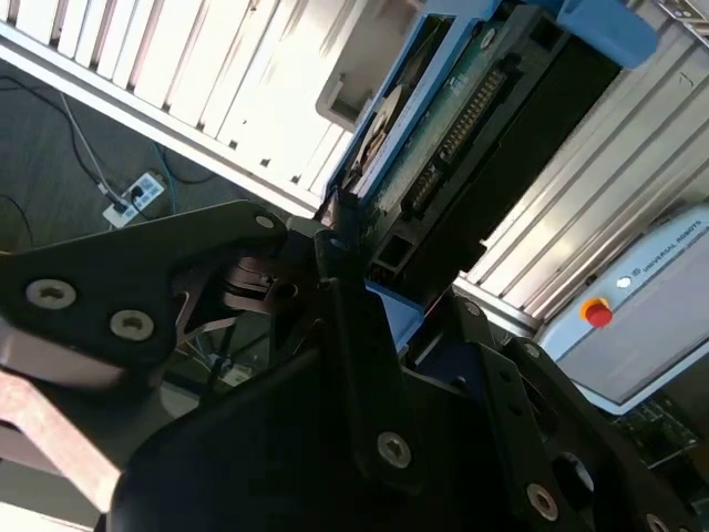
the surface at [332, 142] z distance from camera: 20 in
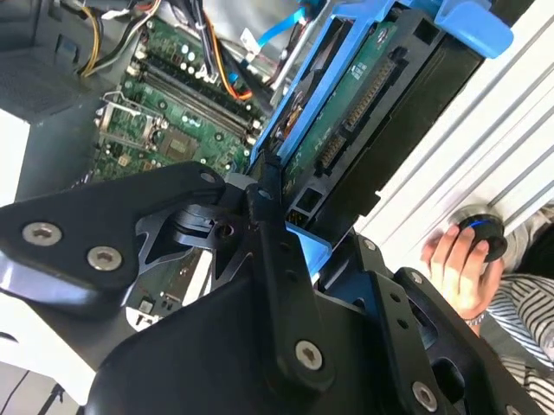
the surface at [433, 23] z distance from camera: 4 in
